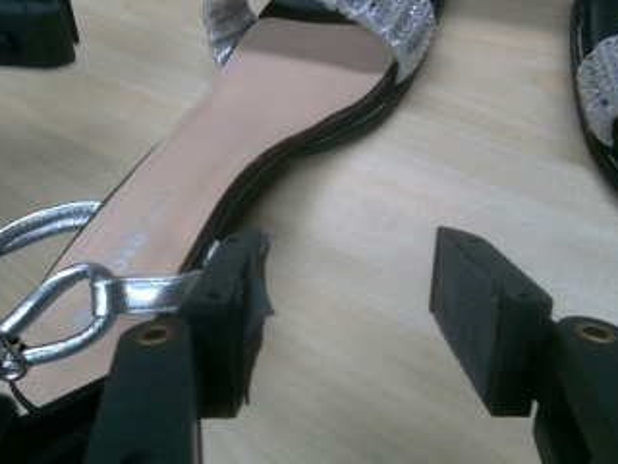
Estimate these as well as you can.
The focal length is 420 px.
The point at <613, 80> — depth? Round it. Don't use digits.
Thirteen centimetres.
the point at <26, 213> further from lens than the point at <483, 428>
Yes.
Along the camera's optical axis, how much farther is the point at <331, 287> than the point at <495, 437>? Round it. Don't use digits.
Three centimetres.
